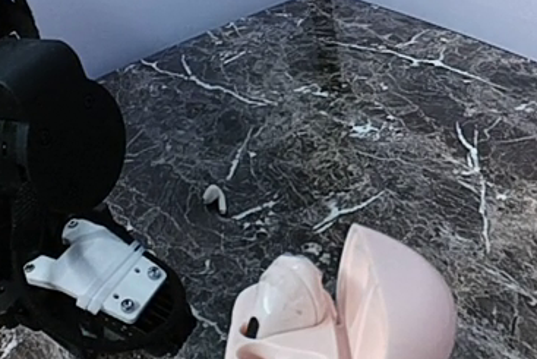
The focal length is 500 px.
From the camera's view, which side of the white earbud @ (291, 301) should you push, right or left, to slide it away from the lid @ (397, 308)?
right
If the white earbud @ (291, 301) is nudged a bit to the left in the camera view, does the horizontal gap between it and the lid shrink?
no
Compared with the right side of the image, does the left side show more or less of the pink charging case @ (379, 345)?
less
